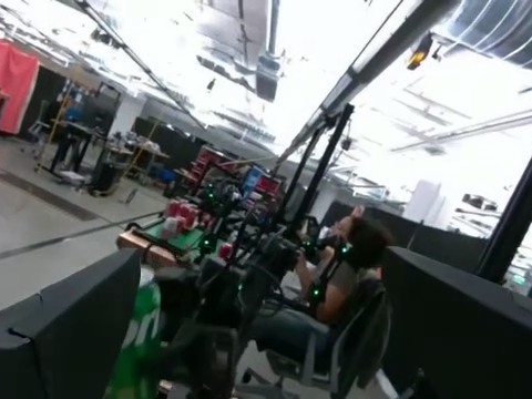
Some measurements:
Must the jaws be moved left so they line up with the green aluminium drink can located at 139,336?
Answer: yes
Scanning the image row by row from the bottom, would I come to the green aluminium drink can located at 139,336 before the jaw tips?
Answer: yes
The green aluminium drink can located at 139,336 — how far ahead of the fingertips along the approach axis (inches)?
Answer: 8.8
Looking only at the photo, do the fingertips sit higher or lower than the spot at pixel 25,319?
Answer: higher
